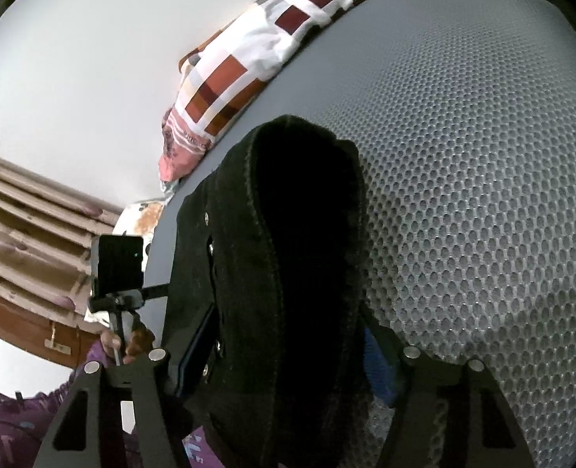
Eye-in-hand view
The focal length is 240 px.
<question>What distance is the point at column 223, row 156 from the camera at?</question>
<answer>about 40.8 centimeters</answer>
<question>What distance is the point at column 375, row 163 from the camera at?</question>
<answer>about 13.6 centimeters</answer>
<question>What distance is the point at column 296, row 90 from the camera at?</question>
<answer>about 26.4 centimeters</answer>
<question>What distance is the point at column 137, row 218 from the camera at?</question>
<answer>about 96.1 centimeters</answer>
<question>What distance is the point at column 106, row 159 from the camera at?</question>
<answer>about 78.7 centimeters</answer>
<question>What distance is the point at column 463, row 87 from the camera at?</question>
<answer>about 9.3 centimeters</answer>
